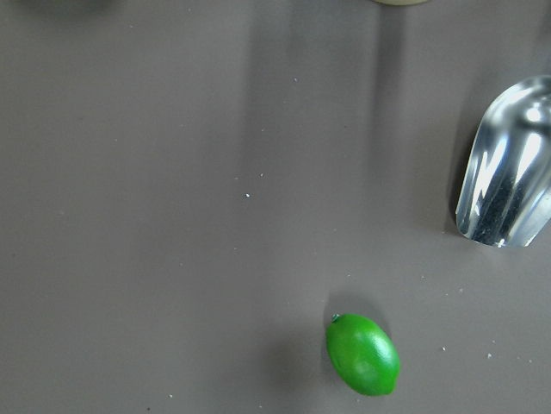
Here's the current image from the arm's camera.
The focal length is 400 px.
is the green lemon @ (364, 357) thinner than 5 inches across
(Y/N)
Y.
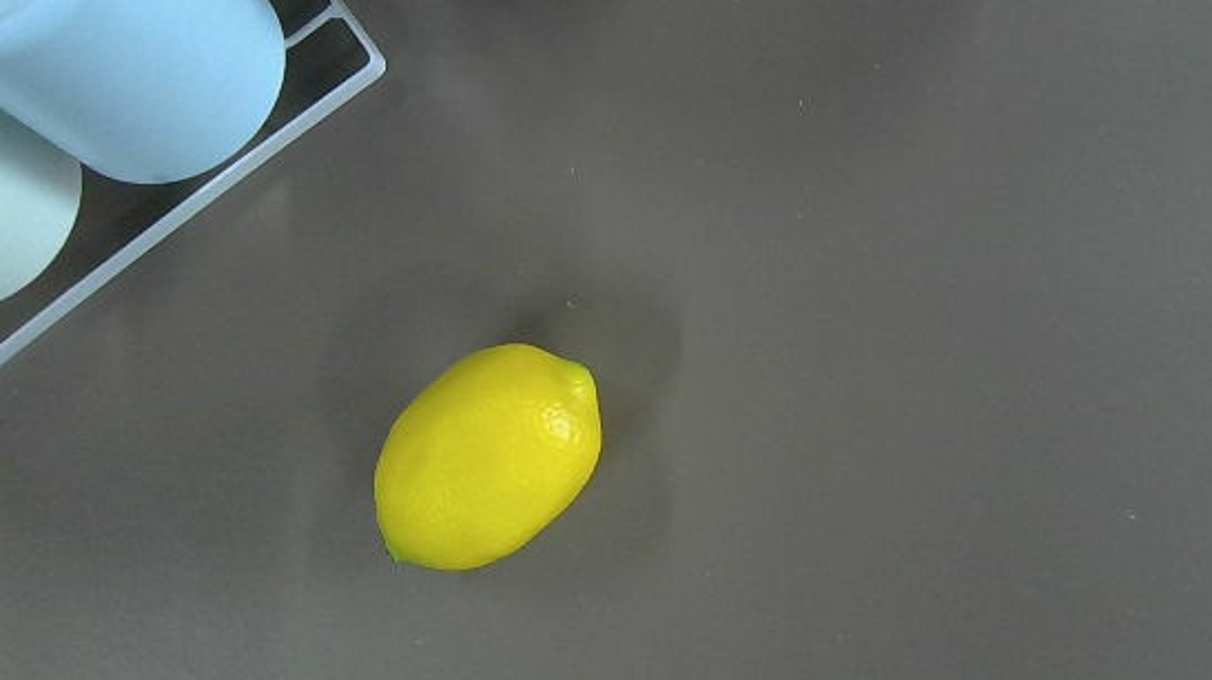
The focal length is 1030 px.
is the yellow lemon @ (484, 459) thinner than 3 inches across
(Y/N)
Y.
